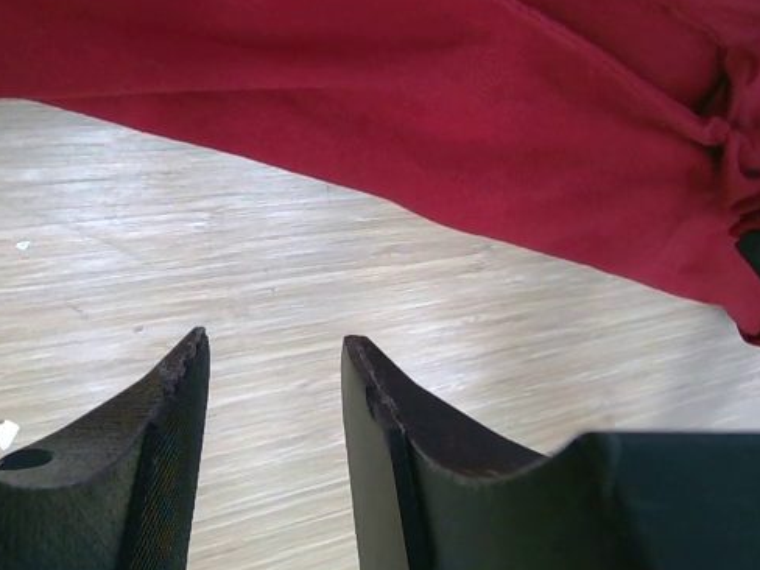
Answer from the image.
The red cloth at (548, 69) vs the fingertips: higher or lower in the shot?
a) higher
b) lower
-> a
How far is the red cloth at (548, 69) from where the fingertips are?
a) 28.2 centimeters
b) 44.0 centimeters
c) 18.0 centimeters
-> c
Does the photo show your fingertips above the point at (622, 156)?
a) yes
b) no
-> b
